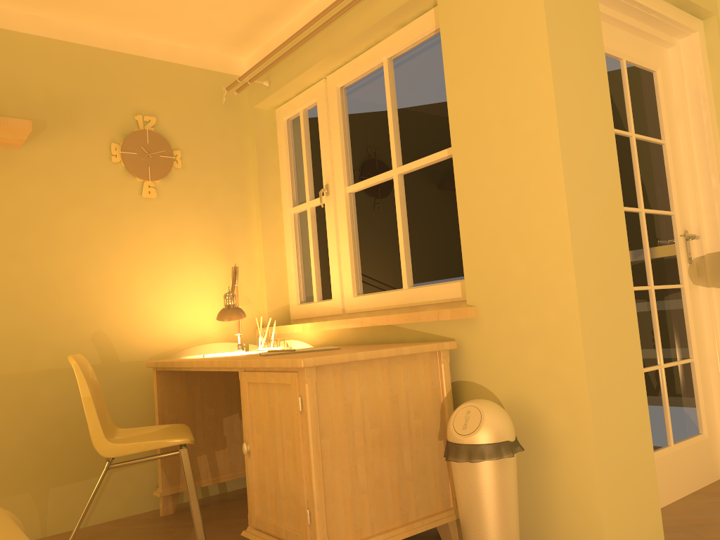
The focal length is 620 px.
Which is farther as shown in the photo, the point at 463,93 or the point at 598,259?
the point at 463,93

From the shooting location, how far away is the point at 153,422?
3072mm

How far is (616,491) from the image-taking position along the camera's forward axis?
1937 millimetres

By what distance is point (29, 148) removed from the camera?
9.45ft

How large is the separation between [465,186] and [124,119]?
6.11 ft

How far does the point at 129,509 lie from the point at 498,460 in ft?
6.32

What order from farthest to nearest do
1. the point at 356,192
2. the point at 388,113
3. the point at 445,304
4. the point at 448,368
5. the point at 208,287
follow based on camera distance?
1. the point at 208,287
2. the point at 356,192
3. the point at 388,113
4. the point at 445,304
5. the point at 448,368

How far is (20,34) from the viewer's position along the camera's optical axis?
9.56ft

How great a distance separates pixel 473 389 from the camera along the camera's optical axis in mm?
2278

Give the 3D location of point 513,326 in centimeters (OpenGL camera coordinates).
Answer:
(53, -19, -213)

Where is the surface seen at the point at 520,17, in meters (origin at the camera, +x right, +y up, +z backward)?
(0.54, 0.85, -2.10)

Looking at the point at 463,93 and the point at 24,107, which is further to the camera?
the point at 24,107

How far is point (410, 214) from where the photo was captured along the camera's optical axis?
2.77 meters

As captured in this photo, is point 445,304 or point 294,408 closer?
point 294,408

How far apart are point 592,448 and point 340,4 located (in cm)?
219

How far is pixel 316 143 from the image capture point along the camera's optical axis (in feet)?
11.0

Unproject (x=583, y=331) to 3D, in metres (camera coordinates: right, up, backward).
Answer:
(0.69, -0.19, -1.93)

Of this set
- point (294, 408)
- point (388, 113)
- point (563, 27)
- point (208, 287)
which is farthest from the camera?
point (208, 287)

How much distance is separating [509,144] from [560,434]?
0.98 meters

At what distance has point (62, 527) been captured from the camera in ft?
9.10

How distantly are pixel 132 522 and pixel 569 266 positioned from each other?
224 centimetres

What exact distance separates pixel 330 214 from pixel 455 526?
162 centimetres

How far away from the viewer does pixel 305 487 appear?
1911mm
